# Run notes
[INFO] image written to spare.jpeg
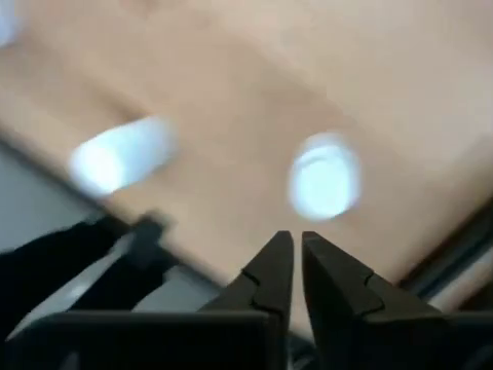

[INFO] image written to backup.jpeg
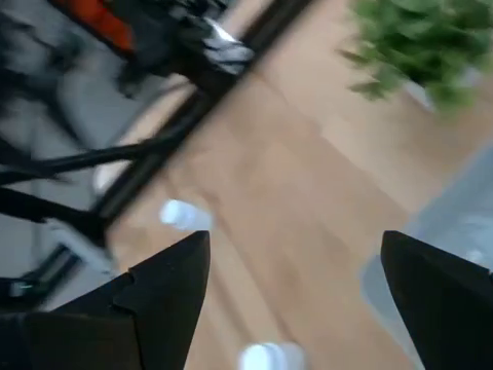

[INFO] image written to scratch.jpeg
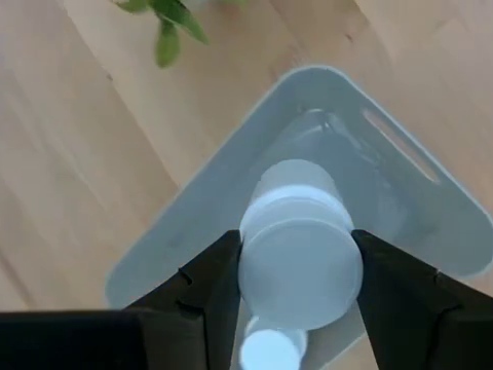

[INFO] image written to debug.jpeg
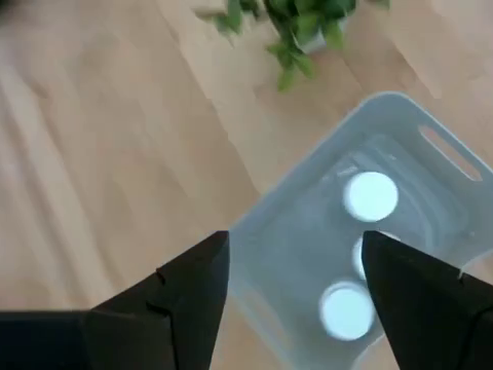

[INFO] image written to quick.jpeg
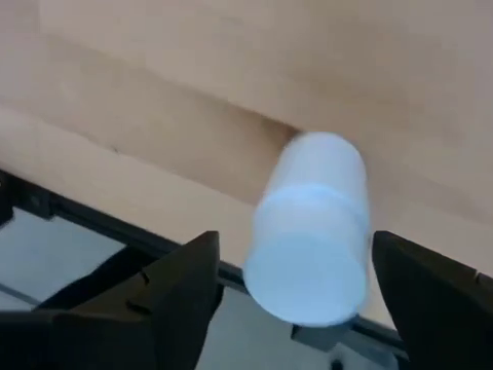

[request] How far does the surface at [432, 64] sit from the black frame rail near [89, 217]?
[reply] Around 0.20 m.
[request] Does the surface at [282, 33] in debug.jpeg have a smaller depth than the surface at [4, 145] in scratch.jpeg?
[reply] Yes.
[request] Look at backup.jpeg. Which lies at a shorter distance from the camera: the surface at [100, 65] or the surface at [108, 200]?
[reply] The surface at [108, 200].
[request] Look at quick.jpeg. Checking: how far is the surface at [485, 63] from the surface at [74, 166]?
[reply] Around 0.20 m.
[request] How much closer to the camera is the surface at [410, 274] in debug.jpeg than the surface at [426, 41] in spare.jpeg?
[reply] 0.14 m.
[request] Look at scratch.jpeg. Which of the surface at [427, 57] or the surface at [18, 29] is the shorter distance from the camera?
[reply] The surface at [427, 57].
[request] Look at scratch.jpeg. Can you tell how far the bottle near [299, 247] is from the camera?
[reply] Around 0.09 m.
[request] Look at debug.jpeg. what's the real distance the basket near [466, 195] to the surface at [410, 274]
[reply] Around 0.23 m.
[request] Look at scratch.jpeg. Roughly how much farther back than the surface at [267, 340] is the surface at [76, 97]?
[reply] Around 0.11 m.
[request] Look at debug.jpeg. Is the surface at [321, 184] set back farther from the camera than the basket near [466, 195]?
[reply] Yes.
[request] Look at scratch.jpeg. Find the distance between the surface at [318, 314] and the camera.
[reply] Around 0.09 m.
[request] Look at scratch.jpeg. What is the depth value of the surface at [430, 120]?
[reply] Around 0.22 m.
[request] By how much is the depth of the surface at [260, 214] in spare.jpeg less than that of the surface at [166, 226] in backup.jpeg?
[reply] 0.29 m.
